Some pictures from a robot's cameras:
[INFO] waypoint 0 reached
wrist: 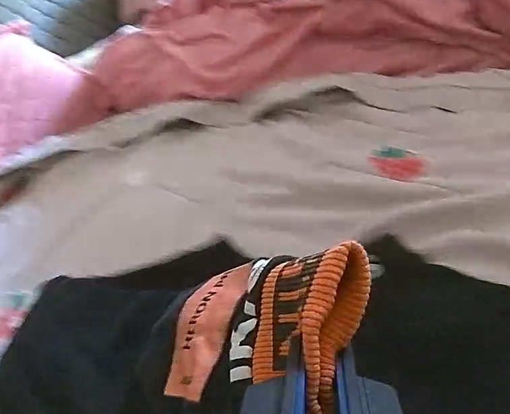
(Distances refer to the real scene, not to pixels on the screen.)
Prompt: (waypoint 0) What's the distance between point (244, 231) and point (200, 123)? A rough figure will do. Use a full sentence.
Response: Going straight from point (244, 231) to point (200, 123) covers 10 inches.

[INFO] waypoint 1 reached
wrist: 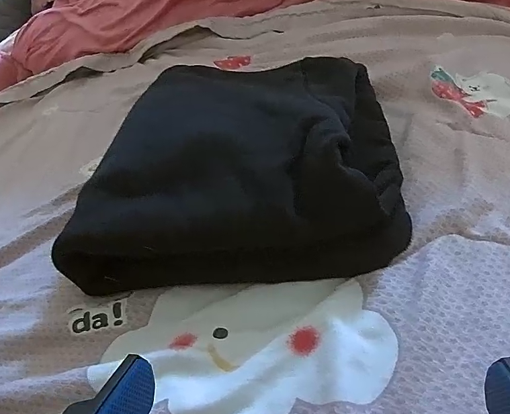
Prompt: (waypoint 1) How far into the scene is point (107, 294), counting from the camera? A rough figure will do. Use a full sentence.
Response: Point (107, 294) sits 9 inches from the camera.

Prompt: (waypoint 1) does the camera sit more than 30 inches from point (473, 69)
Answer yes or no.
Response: No.

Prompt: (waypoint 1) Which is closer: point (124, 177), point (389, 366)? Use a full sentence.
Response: Of point (124, 177) and point (389, 366), nearest the camera position is point (389, 366).

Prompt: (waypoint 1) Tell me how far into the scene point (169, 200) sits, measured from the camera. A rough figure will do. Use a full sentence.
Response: From the lens, point (169, 200) is about 9 inches away.

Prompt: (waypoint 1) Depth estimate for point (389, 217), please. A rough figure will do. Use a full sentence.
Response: The range from the camera to point (389, 217) is 8 inches.

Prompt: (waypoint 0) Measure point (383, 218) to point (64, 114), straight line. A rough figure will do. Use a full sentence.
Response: Point (64, 114) lies at a distance from point (383, 218) of about 27 inches.

